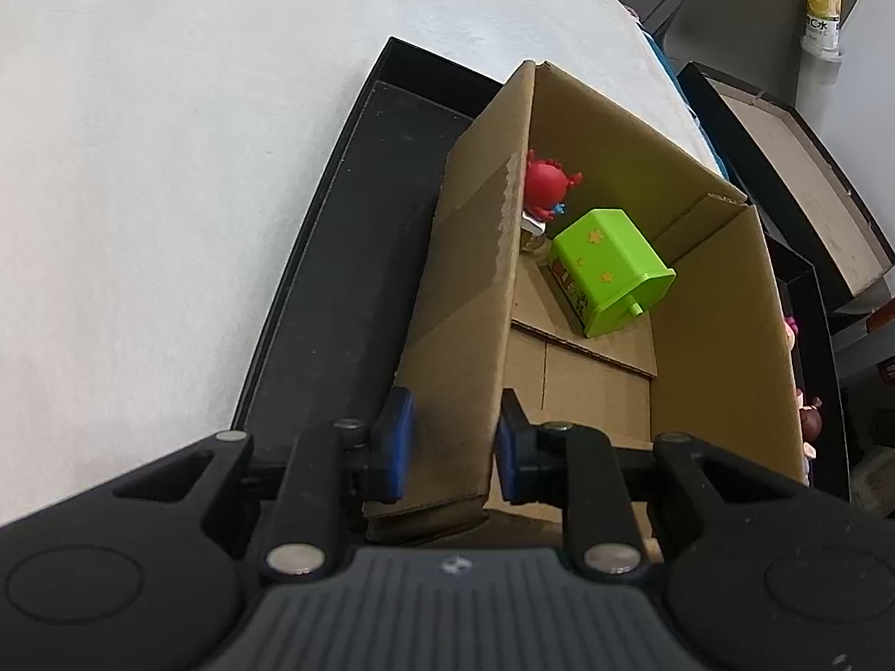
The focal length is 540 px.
**Question:** To turn away from the cardboard box at (704, 365), should the wrist camera pan left or right?
**Answer:** left

**Question:** In a horizontally flipped print of this photo, which half, right or left, should you tell a friend to check for the part of the cardboard box at (704, 365)?
**Answer:** left

